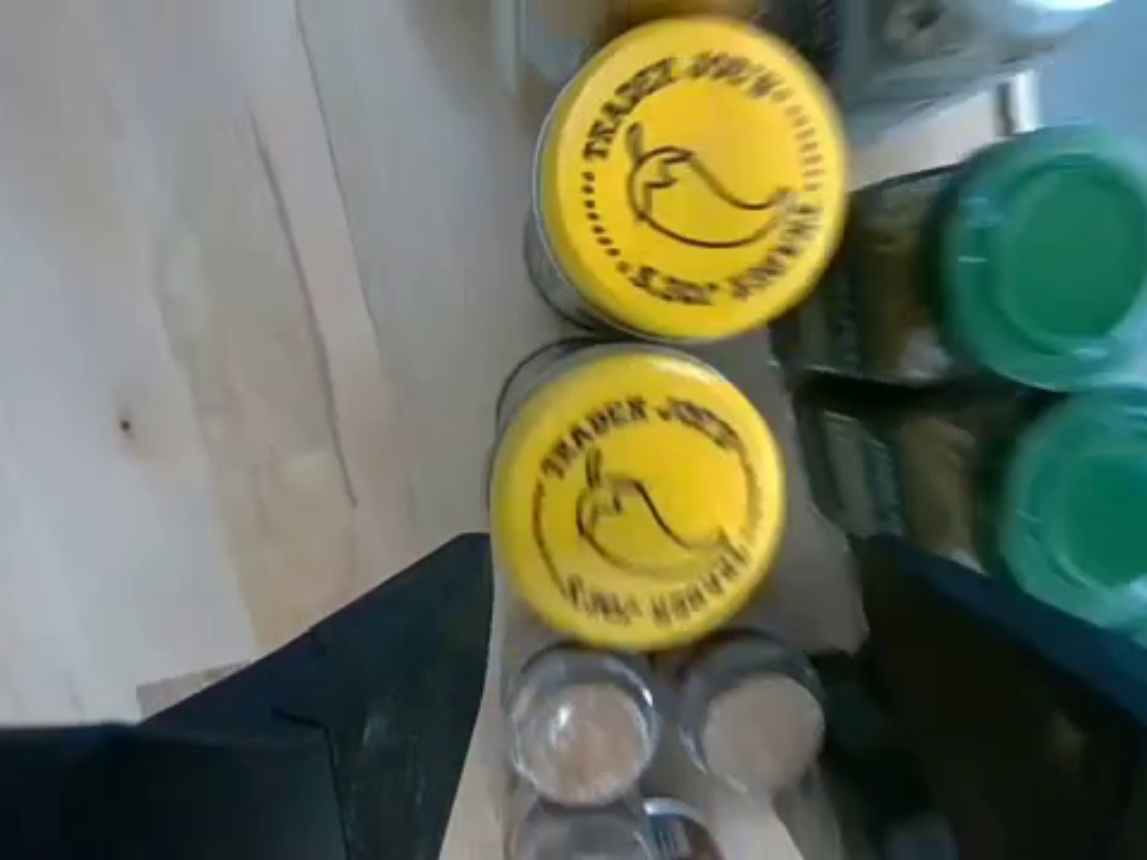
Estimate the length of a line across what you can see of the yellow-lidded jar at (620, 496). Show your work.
Real span ≈ 4.7 cm
Edge pixels: (491, 496), (782, 496)
Span in the image = 782 - 491 = 291 px
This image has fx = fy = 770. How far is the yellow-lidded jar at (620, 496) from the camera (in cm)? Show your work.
Distance from the camera = focal length * real span / span in the image = 770 * 4.7 / 291 = 12.4 cm
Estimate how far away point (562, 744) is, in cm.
18.1
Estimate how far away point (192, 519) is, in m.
0.263
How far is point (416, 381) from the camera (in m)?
0.266
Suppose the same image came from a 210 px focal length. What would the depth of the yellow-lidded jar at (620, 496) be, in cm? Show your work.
Distance from the camera = focal length * real span / span in the image = 210 * 4.7 / 291 = 3.4 cm
